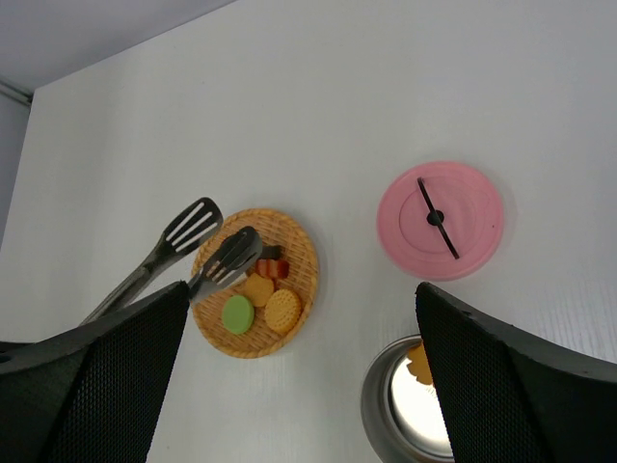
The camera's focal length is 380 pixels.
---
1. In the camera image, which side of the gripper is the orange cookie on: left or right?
right
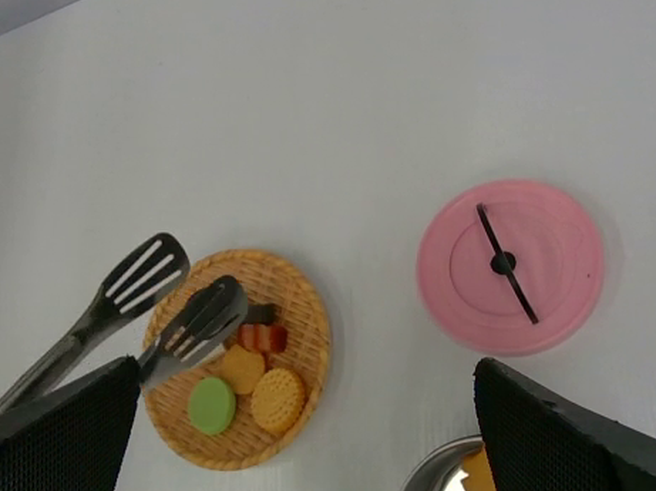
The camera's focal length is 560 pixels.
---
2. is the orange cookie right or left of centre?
right
